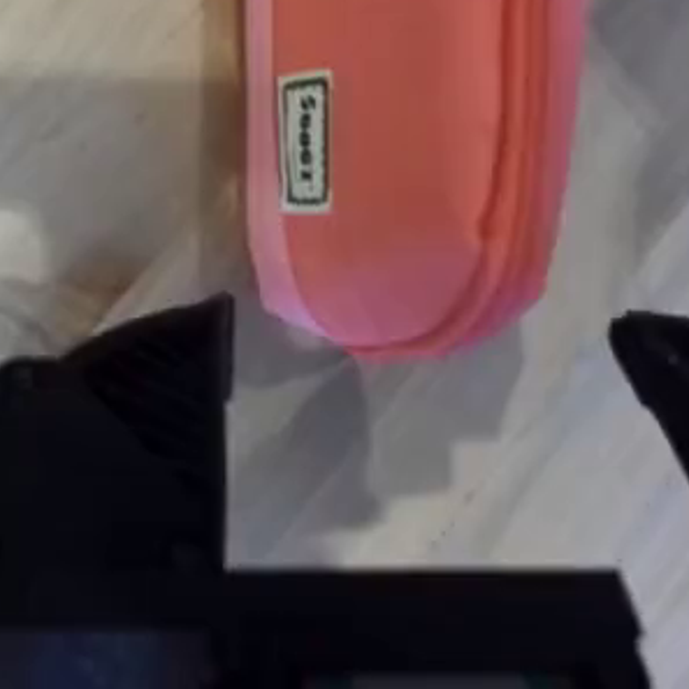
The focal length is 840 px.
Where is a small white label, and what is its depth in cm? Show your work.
Position in the image: (305, 89)
Edge pixels: (305, 73), (305, 212)
Apparent size = 212 - 73 = 139 px
Physical size ≈ 3.8 cm
Distance from the camera = focal length × physical size / apparent size = 840 × 3.8 / 139 = 23.0 cm
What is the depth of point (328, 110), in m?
0.22
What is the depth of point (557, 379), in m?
0.30
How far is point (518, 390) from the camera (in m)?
0.30
